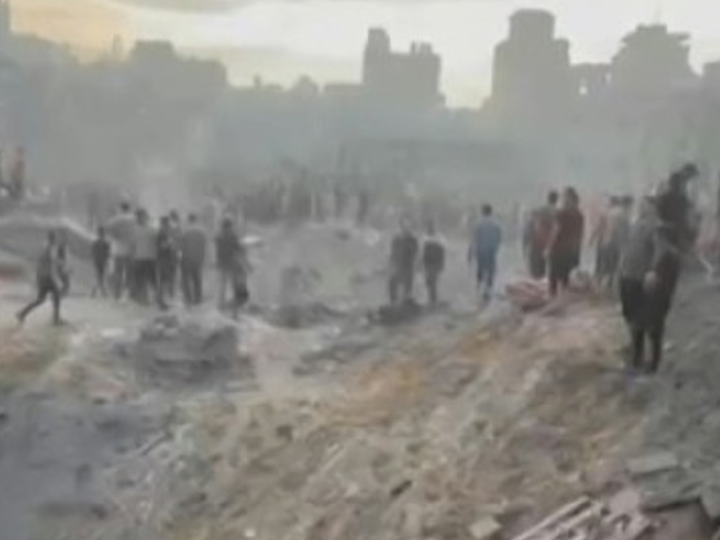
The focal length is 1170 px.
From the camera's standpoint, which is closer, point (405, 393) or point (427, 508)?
point (427, 508)

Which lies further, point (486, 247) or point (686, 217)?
point (486, 247)

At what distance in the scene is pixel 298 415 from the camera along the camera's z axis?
1196 cm

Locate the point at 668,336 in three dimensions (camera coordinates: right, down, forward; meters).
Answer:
(2.80, 0.62, 10.80)

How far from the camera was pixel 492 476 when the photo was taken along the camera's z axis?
31.6 feet

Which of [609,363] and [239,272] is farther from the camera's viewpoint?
[239,272]

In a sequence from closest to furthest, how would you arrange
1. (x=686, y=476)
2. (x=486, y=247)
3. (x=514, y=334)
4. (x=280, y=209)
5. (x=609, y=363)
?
(x=686, y=476) → (x=609, y=363) → (x=514, y=334) → (x=486, y=247) → (x=280, y=209)

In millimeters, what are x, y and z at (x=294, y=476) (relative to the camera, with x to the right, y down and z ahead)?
(-613, 1919, 10727)

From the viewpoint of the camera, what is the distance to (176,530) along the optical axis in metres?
10.2

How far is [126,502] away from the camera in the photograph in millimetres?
10837

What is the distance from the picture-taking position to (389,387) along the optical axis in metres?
12.6

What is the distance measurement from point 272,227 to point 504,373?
14.8 meters

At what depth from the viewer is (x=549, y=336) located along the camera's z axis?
1188 centimetres

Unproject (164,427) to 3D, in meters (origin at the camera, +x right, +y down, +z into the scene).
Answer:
(-2.01, 1.62, 11.84)

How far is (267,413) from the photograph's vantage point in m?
12.1

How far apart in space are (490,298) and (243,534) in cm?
622

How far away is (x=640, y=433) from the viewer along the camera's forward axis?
30.4 feet

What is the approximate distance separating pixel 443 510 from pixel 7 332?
687 cm

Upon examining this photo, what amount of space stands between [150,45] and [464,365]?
37303mm

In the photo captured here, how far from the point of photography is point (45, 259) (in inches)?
561

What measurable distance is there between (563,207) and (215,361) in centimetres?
433

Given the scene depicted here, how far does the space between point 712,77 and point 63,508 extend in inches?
820

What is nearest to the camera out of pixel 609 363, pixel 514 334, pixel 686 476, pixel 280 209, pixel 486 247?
pixel 686 476
